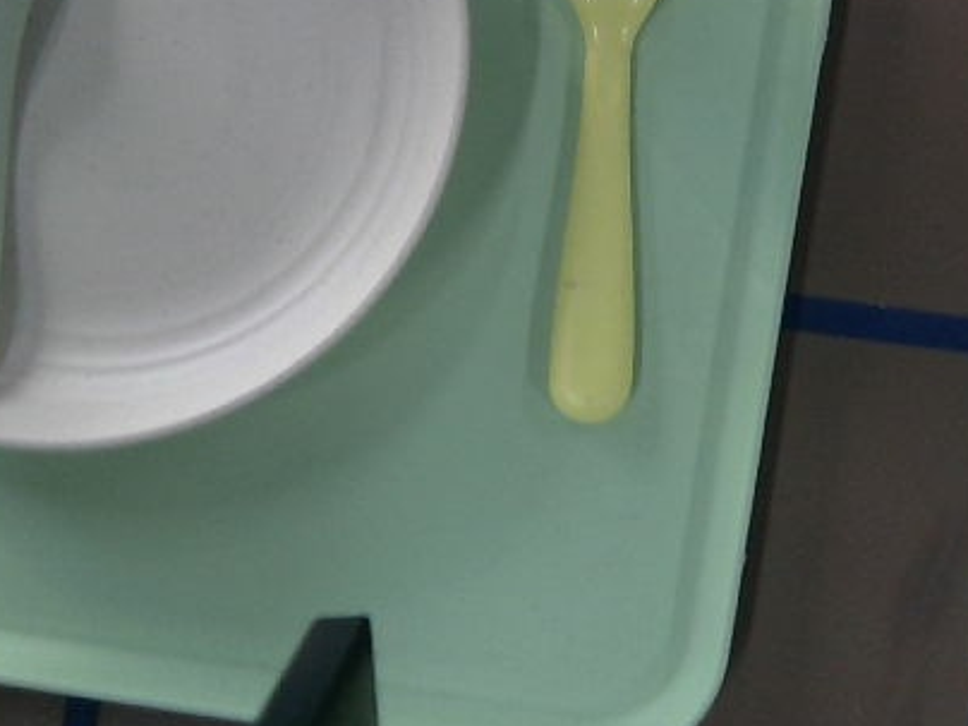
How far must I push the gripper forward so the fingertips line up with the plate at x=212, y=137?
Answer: Something like 13.8 cm.
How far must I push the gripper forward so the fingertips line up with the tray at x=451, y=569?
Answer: Something like 12.8 cm.
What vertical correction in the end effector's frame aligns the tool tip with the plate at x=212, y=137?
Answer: Move 6.9 cm up.
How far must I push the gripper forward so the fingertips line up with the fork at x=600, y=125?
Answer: Something like 14.1 cm.
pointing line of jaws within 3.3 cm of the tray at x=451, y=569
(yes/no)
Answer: No.
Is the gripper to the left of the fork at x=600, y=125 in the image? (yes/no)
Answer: No.
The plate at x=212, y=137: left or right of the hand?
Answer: From what I can see, left.
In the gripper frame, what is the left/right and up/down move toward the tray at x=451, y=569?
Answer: It's 5.8 cm left and 4.4 cm down.
